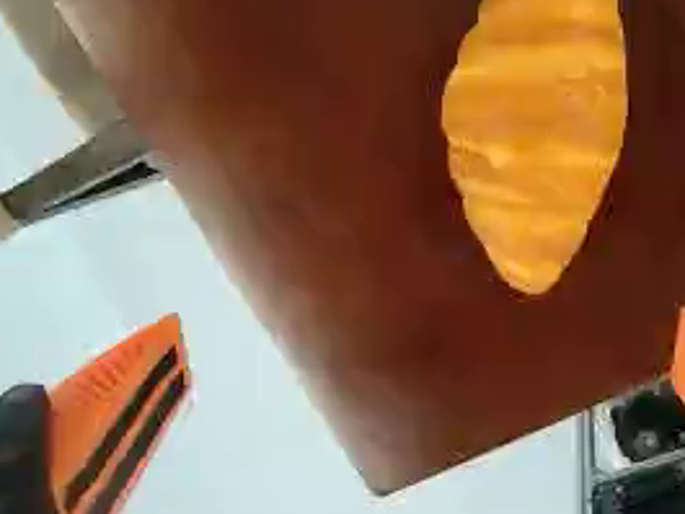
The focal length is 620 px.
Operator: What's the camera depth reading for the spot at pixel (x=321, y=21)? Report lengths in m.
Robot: ~0.265 m
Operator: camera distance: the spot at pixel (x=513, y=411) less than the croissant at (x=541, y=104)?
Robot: nope
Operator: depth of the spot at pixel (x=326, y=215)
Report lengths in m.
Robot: ~0.291 m
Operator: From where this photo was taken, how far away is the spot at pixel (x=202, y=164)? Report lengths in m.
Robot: ~0.306 m
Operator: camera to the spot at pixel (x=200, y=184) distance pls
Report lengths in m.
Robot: ~0.310 m
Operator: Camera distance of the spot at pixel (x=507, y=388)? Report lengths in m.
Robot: ~0.284 m
